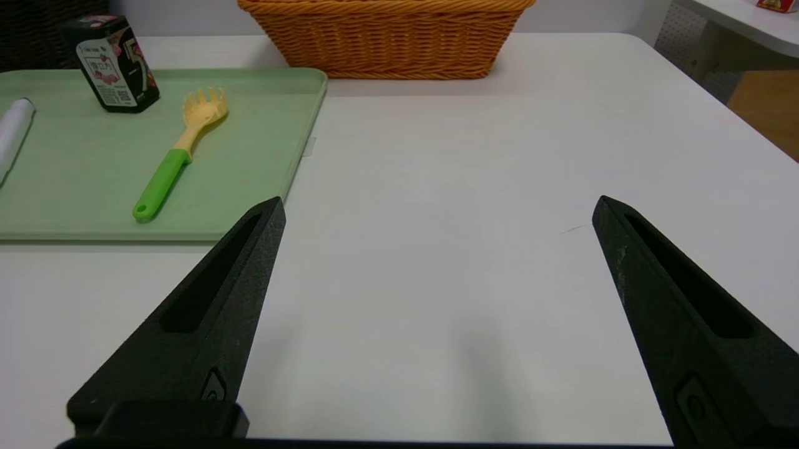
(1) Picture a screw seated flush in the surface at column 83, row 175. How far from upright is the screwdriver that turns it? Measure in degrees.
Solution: 1 degree
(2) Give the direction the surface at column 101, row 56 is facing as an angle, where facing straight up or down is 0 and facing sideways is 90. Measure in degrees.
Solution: 89 degrees
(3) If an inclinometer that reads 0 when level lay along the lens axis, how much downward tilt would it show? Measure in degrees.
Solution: 43 degrees
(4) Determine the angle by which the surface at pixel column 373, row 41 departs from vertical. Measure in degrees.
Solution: 25 degrees
